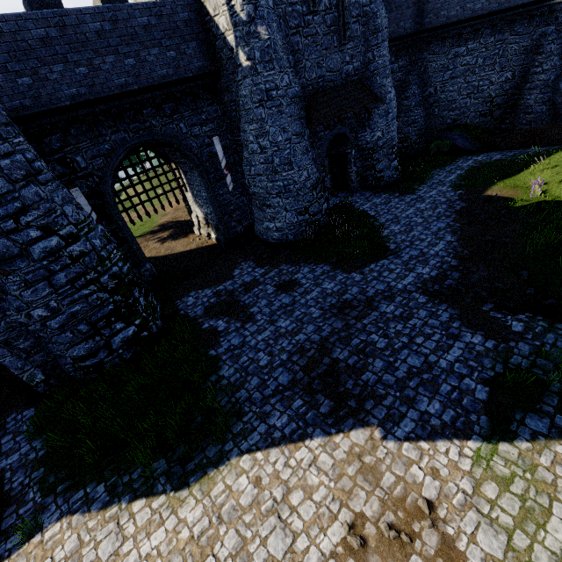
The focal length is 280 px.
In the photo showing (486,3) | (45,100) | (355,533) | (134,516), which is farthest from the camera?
(486,3)

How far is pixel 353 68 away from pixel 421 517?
19.7m

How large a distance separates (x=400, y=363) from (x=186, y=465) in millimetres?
6565

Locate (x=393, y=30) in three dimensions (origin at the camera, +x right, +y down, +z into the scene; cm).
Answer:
(760, -1688, 1892)

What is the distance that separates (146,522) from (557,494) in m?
8.61

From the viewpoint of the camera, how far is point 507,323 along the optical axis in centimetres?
856

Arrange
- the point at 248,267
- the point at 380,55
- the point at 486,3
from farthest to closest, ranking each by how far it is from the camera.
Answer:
the point at 486,3
the point at 380,55
the point at 248,267

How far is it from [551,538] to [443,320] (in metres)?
5.39

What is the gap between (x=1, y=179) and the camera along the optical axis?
312 inches

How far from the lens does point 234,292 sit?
523 inches

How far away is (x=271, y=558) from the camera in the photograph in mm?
5488

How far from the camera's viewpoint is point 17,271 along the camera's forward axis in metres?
8.62

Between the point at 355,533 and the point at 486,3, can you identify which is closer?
the point at 355,533

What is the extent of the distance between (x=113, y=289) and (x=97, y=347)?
2306 millimetres

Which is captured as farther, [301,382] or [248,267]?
[248,267]

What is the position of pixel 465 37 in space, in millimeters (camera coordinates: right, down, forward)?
(12940, -17059, 19672)

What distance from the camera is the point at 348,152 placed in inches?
726

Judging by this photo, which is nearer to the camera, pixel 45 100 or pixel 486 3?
pixel 45 100

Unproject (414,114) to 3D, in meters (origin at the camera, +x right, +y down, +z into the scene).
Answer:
(10.50, -13.13, 22.17)

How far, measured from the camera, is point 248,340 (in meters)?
10.7

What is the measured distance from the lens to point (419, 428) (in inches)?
265

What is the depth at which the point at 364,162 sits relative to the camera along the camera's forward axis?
1906cm

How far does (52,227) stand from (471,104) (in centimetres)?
2823
